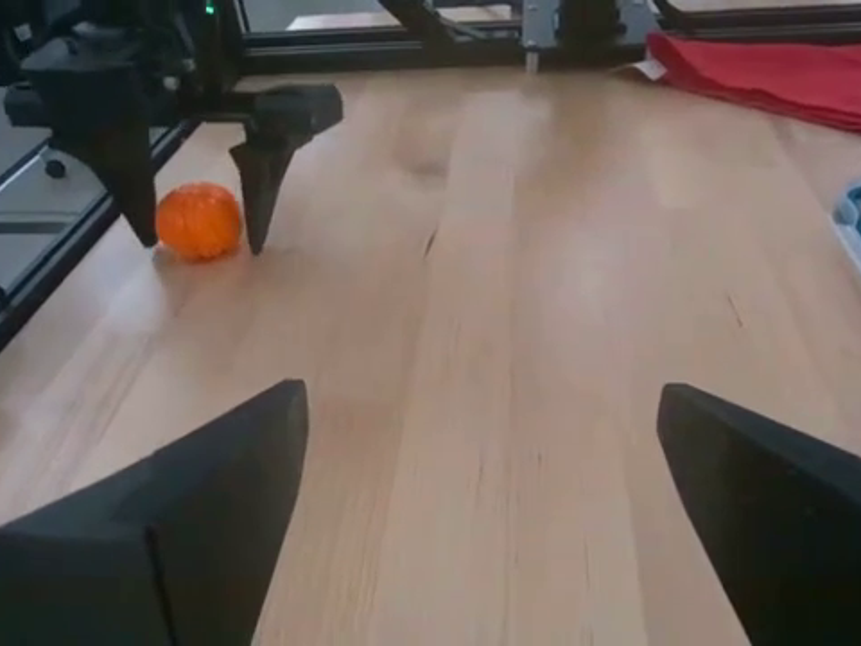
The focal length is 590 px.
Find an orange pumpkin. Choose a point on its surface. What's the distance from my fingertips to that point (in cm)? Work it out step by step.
Where the fingertips would meet: at (492, 421), depth ≈ 10.9 cm
Orange pumpkin: at (198, 209), depth ≈ 35.2 cm
Ahead = object depth − fingertip depth = 35.2 − 10.9 = 24.3 cm
Right of the fingertips ≈ -15.4 cm
Down from the fingertips ≈ -8.6 cm
Total distance = √(ahead² + right² + down²) = √(24.3² + (-15.4)² + (-8.6)²) = 30.0 cm
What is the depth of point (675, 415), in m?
0.103
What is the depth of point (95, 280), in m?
0.363
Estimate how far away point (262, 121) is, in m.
0.317
